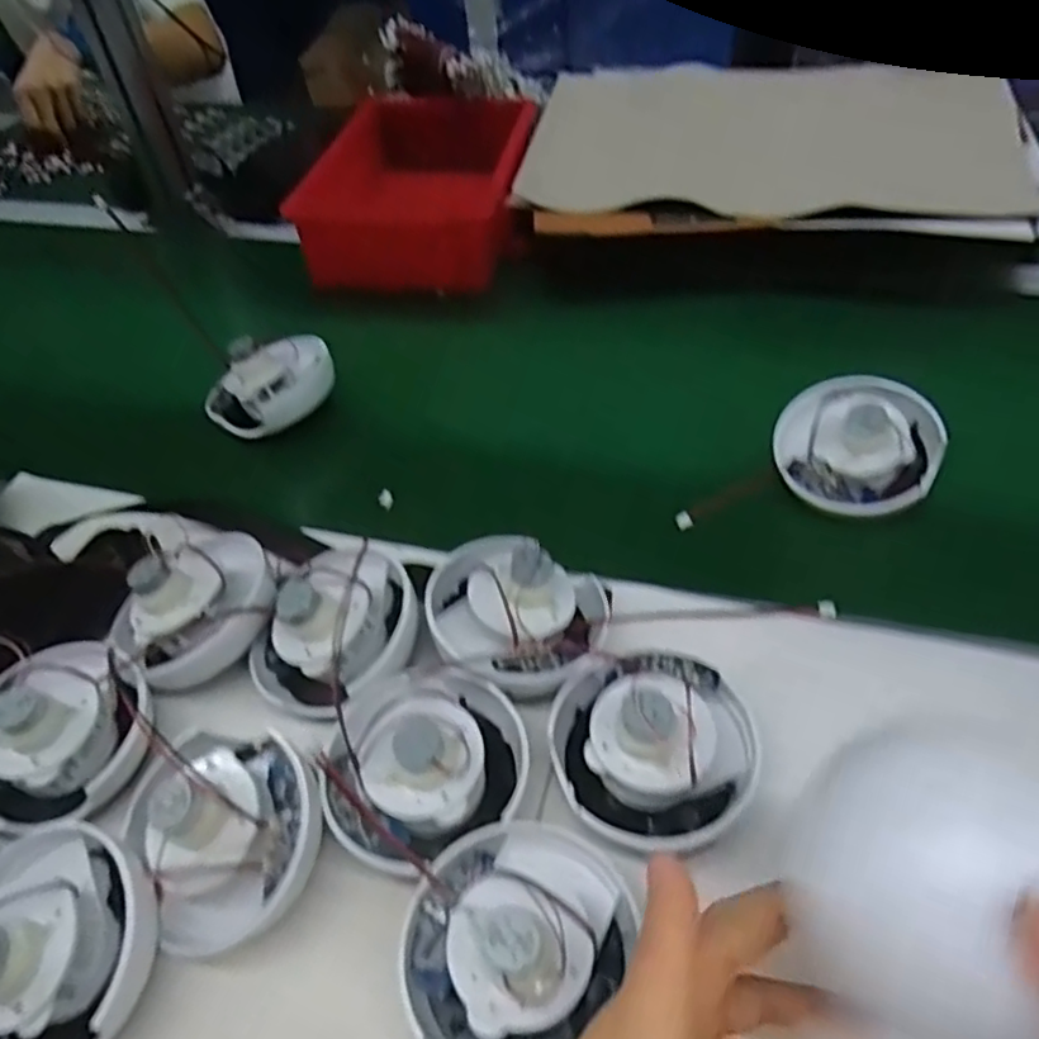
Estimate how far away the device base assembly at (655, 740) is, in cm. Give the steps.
Edge pixels: (549, 752), (759, 752)
True size ≈ 11.1 cm
Size in pixels = 759 − 549 = 210 px
Focal length ≈ 790 px
Distance from the camera = focal length × true size / size in pixels = 790 × 11.1 / 210 = 41.8 cm
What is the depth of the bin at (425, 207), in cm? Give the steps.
Edge pixels: (281, 205), (508, 205)
True size ≈ 23.5 cm
Size in pixels = 508 − 281 = 227 px
Distance from the camera = focal length × true size / size in pixels = 790 × 23.5 / 227 = 81.8 cm
